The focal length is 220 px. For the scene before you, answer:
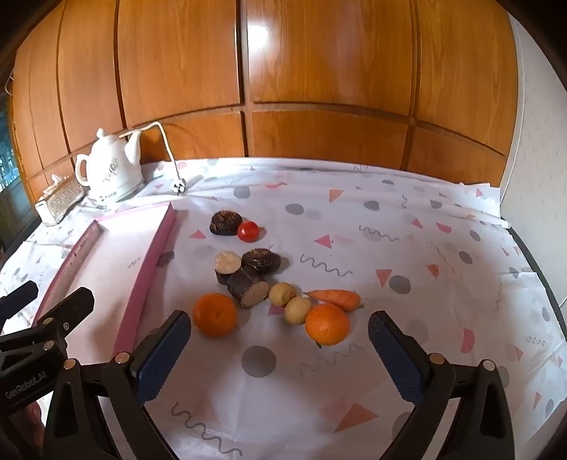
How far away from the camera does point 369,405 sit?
5.08 inches

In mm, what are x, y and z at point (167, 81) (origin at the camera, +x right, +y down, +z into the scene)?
(-270, -406, 364)

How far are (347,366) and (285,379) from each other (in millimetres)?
54

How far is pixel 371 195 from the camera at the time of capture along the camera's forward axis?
347 millimetres

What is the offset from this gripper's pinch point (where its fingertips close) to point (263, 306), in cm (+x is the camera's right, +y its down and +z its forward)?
(-1.6, 2.3, 8.6)

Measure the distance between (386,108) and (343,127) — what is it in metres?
0.113

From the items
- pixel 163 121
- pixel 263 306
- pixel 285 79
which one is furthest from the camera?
pixel 163 121

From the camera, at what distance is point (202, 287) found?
0.231 metres

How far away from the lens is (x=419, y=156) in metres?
0.411

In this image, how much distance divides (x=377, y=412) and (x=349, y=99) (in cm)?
51.2

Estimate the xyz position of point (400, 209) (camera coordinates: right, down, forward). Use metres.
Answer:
(0.220, -0.068, 0.345)

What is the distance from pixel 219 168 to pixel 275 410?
478 millimetres

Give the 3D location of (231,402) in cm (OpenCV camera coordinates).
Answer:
(-3.6, 12.3, 13.7)

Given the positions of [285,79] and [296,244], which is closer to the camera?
[296,244]

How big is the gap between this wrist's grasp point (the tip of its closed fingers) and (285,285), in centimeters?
8.0

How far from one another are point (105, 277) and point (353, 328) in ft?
1.040

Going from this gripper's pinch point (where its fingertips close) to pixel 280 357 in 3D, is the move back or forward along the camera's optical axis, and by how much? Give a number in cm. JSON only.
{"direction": "forward", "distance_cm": 4.2}

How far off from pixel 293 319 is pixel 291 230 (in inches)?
5.93

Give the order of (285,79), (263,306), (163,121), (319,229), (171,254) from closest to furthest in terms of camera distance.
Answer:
(263,306) → (171,254) → (319,229) → (285,79) → (163,121)

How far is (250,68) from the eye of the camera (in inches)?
13.67

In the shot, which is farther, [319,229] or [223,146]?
[223,146]

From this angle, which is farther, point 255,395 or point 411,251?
point 411,251

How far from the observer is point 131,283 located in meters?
0.226

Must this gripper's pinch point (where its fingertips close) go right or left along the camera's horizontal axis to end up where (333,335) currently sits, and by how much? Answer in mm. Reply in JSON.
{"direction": "right", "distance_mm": 45}

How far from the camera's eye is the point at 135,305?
0.606 ft

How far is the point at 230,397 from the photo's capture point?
0.141 meters

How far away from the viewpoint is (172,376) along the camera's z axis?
150 mm
